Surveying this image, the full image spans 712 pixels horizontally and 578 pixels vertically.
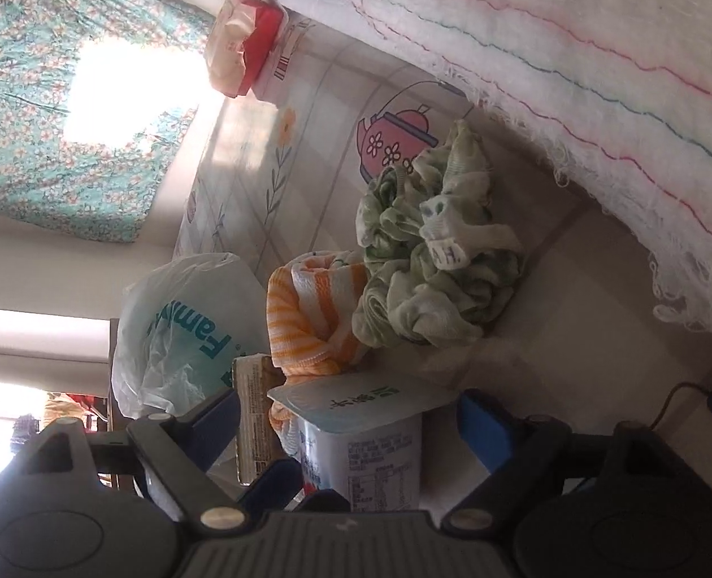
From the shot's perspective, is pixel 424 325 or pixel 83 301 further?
pixel 83 301

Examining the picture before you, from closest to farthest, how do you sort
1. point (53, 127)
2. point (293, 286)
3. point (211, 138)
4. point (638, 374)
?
point (638, 374)
point (293, 286)
point (211, 138)
point (53, 127)

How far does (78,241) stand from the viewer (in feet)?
6.321

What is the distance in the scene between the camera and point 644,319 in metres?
0.103

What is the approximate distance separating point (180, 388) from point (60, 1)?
191.6cm

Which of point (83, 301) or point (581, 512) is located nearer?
point (581, 512)

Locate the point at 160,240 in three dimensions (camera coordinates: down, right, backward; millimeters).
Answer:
(-275, -1075, -2160)

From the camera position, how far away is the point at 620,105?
0.077 meters

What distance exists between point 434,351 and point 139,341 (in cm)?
24.6

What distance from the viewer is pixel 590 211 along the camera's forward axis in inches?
4.79

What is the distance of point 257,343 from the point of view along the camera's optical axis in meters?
0.286

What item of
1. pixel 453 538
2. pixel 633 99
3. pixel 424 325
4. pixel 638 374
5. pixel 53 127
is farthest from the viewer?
pixel 53 127

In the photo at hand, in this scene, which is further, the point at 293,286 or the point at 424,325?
the point at 293,286

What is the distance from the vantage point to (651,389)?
97 mm

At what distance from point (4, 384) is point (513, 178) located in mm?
2166

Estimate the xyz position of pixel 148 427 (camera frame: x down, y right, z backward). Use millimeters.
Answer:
(31, -47, -85)

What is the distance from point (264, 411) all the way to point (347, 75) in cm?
21.6

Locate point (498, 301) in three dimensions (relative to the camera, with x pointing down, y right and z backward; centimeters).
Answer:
(0.4, 4.7, -13.6)

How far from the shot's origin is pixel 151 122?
1.704 meters

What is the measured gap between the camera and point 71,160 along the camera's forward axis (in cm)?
164.2

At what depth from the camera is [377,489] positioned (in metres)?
0.131

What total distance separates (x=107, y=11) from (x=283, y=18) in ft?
5.226

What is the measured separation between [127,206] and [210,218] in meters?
1.715
